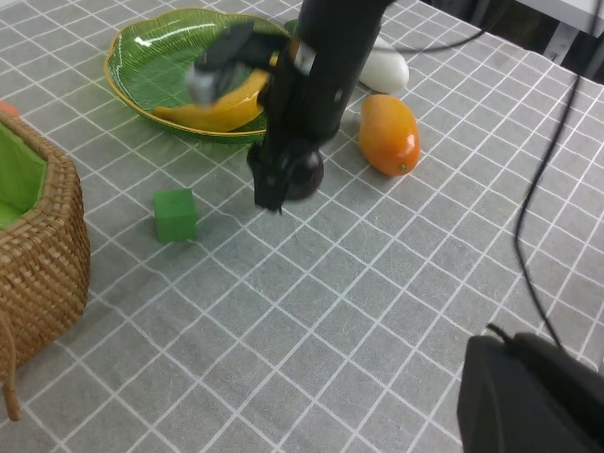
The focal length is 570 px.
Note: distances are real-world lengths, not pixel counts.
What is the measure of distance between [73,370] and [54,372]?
0.045ft

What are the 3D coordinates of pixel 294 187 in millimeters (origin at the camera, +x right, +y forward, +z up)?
(-6, 465, 32)

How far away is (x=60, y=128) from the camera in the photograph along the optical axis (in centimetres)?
61.2

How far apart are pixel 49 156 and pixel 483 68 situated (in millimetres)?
673

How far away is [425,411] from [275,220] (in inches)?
9.15

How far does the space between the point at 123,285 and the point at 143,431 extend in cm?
13.5

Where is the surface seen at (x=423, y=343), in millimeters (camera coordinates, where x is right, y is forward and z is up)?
(110, 516, -105)

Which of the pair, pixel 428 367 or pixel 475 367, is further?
pixel 428 367

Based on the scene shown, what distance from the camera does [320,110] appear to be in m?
0.410

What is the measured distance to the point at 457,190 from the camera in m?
0.661

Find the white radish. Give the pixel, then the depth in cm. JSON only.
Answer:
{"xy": [385, 68], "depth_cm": 72.5}

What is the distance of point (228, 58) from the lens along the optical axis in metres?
0.413

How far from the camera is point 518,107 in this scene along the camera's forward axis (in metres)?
0.809

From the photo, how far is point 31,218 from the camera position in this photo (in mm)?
365

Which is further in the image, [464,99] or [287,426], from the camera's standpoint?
[464,99]

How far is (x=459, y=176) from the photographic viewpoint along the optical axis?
26.75 inches

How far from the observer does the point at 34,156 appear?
417 millimetres
